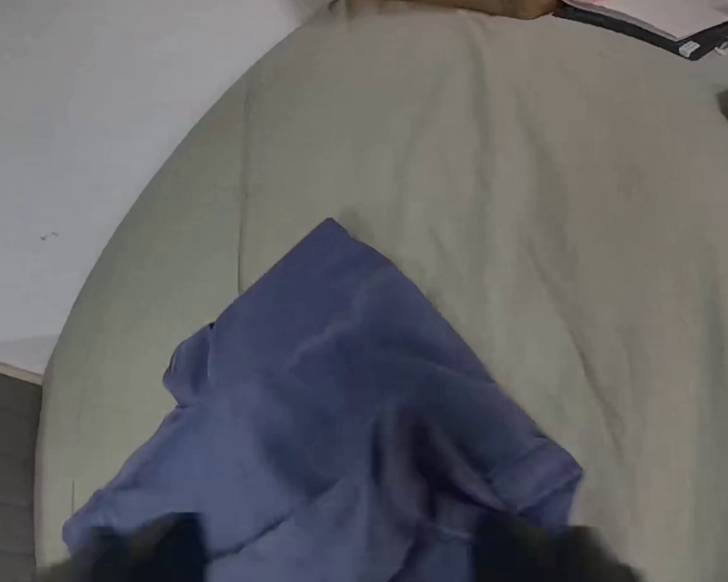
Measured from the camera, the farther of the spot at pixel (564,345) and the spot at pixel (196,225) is the spot at pixel (196,225).
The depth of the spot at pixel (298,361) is 22.6 cm.
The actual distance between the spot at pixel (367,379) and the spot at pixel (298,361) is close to 5.2 cm.
